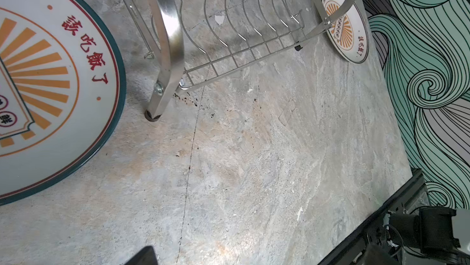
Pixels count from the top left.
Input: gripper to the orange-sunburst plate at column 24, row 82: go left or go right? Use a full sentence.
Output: The side of the gripper that the orange-sunburst plate at column 24, row 82 is on is the left.
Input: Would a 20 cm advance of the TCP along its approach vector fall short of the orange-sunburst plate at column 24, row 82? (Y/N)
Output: N
